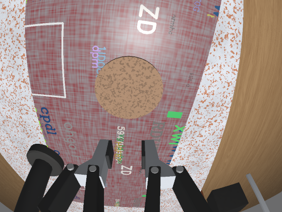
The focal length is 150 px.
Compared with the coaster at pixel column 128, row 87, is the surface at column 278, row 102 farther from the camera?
Yes.
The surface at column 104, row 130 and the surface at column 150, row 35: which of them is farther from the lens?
The surface at column 104, row 130.
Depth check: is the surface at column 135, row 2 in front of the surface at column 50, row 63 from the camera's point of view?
Yes.
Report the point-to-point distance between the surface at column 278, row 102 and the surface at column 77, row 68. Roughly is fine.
65 inches.
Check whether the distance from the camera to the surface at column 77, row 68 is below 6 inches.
No.
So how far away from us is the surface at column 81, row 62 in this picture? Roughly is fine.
7 inches.
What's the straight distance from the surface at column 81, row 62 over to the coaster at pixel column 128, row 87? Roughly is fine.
3 inches.
